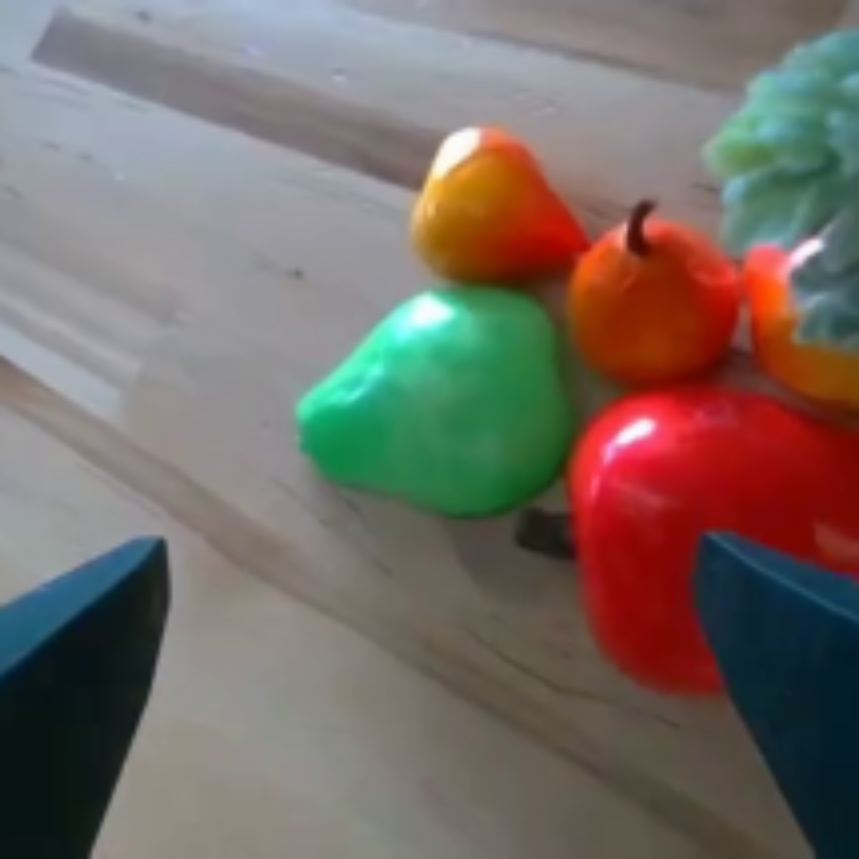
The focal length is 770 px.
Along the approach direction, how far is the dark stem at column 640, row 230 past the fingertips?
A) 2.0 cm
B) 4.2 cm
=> B) 4.2 cm
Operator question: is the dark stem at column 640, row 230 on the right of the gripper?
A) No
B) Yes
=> B) Yes
